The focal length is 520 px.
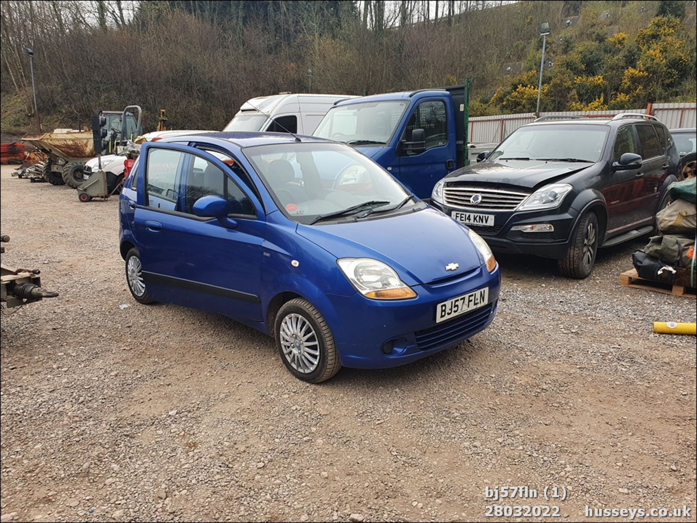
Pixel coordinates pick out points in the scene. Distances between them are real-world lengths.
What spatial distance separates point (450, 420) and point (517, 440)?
16.1 inches

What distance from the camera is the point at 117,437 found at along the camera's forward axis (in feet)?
10.2

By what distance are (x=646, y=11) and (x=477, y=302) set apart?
34417 millimetres

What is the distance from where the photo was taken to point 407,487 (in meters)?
2.65

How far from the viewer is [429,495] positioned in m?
2.60

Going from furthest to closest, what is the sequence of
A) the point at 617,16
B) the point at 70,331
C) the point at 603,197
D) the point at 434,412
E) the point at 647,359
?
1. the point at 617,16
2. the point at 603,197
3. the point at 70,331
4. the point at 647,359
5. the point at 434,412

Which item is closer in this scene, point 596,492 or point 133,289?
point 596,492

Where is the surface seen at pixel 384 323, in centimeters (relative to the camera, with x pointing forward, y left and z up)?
(331, -23, -40)

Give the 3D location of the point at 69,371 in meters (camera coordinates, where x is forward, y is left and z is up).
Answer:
(3.97, 2.13, -0.84)

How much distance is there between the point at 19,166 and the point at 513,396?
1127 inches

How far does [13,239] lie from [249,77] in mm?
28271

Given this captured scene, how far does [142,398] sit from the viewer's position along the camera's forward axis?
11.7ft

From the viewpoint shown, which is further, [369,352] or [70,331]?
[70,331]

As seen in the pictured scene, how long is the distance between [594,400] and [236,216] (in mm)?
2846

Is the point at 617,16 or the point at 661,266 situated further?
the point at 617,16

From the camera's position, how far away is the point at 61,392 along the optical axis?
3.64m

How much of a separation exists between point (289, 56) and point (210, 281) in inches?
1429

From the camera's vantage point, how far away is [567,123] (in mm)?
7027

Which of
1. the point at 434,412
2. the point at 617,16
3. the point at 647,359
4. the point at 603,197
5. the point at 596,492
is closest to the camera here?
the point at 596,492

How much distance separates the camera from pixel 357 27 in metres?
32.6

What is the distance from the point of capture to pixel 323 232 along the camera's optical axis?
3.64 meters

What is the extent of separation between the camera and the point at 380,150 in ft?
26.1

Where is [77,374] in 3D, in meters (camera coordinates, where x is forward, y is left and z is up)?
(3.93, 2.04, -0.85)
